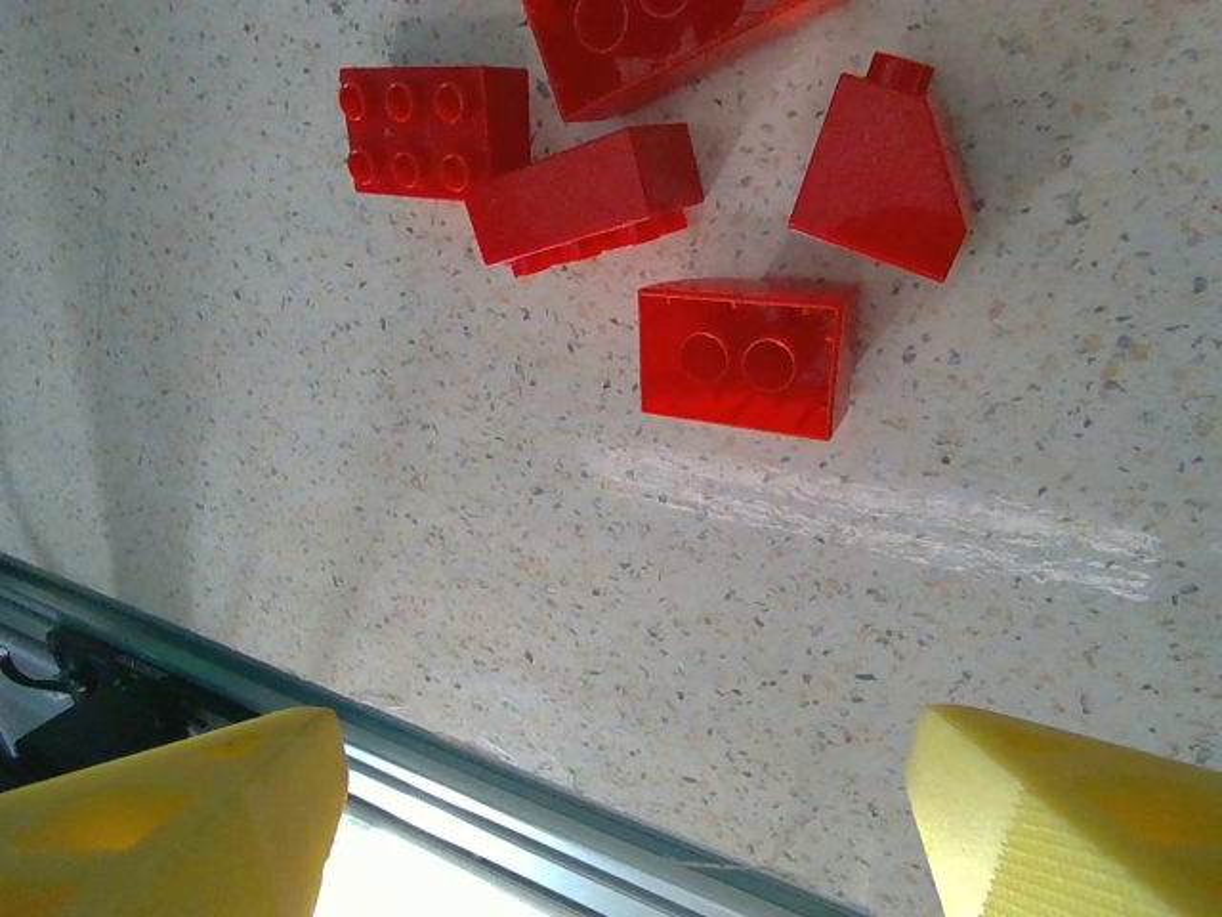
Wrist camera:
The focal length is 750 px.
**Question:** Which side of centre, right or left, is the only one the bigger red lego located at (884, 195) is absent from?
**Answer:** left

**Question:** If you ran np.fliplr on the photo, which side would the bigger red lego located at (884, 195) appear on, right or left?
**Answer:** left

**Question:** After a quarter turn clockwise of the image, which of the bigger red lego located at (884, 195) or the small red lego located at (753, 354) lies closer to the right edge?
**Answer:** the bigger red lego

